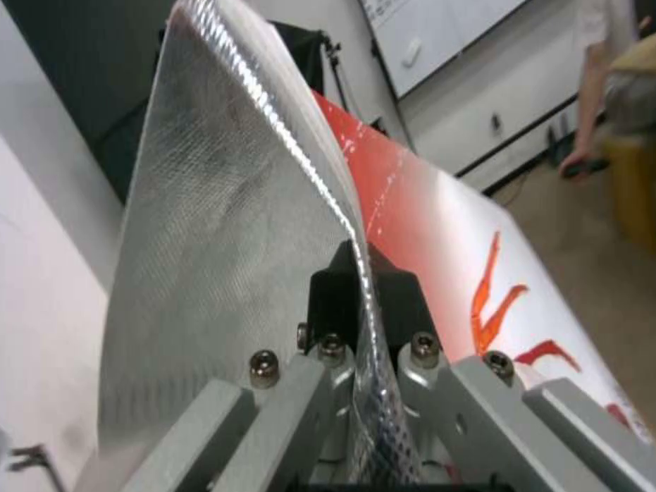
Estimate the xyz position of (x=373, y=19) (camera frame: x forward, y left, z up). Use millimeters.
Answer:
(2071, -280, 1032)

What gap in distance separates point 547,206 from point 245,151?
2.436 metres

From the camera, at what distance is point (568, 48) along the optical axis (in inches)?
90.42

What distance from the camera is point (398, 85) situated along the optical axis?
2177mm

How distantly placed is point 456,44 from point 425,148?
2.009 feet

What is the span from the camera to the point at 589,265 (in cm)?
163.3

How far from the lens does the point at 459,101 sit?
2.451m

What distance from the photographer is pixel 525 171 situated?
8.462 feet

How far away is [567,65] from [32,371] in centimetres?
305.1

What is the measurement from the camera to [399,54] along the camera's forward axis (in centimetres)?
212.1

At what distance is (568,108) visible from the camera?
2.418m

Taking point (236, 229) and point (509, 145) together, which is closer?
point (236, 229)

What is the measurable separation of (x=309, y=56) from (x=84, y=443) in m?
1.110

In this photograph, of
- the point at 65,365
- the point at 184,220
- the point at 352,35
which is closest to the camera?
the point at 184,220

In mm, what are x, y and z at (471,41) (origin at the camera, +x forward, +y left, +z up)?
(2068, -874, 932)

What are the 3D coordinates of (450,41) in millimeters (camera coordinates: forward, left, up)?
(2078, -752, 936)

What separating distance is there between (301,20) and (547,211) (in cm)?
180.7

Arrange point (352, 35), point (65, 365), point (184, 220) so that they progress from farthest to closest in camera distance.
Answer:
point (352, 35), point (65, 365), point (184, 220)

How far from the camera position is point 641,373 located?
46.02 inches

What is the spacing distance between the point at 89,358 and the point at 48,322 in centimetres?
10.5

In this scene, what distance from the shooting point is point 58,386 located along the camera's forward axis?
83.0cm

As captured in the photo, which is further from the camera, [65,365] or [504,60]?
[504,60]

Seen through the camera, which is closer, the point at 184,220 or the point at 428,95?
the point at 184,220
